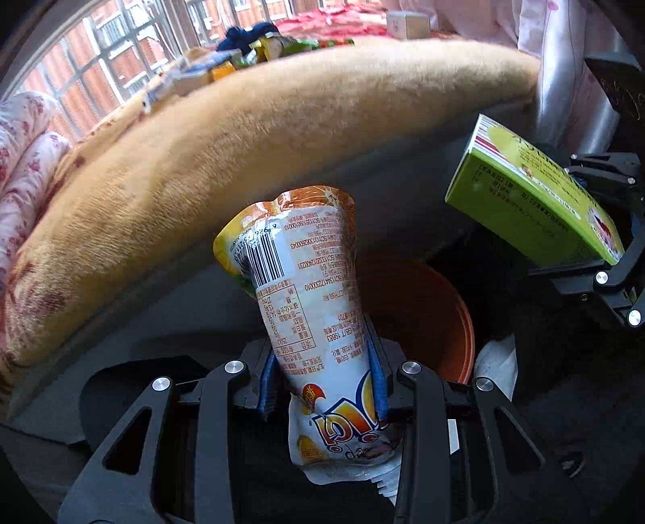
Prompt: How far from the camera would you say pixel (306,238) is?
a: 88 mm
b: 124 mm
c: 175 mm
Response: a

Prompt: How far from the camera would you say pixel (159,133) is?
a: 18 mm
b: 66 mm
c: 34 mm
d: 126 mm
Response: d

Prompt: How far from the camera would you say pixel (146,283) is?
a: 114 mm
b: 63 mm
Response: a

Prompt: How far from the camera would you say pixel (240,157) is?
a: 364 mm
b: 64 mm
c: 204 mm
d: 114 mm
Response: d

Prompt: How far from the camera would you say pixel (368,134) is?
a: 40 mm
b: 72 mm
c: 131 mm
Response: c

